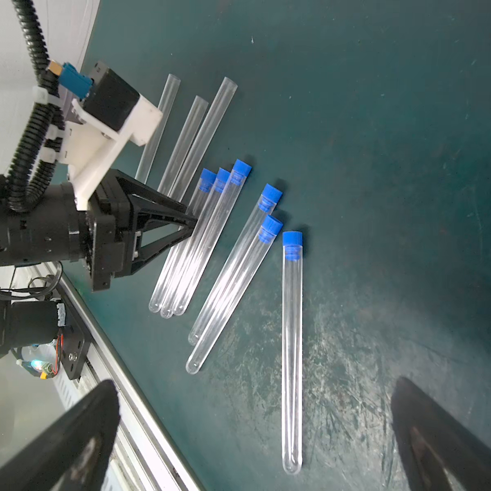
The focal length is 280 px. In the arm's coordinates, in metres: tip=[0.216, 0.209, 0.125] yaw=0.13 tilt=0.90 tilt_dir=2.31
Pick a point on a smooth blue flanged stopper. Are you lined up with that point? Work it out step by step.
Smooth blue flanged stopper: pixel (292, 237)
Where the gripper would land, going straight down: (352, 354)
Gap right in the picture ≈ -0.035 m
Gap up in the picture ≈ 0.078 m
Picture right, in the arm's axes = (cos(yaw), sin(yaw)) = (cos(0.13), sin(0.13)) = (0.992, 0.130)
Picture up, in the arm's axes = (-sin(yaw), cos(yaw)) = (-0.130, 0.992)
Move = gap right × picture right + gap up × picture up = -0.035 × (0.992, 0.130) + 0.078 × (-0.130, 0.992) = (-0.045, 0.073) m
Goal = tip + move = (0.216, 0.209) + (-0.045, 0.073) = (0.171, 0.282) m
Length of the move = √((-0.045)² + 0.073²) = 0.086 m
Lined up (within 0.02 m)? 0.086 ≥ 0.02, so no
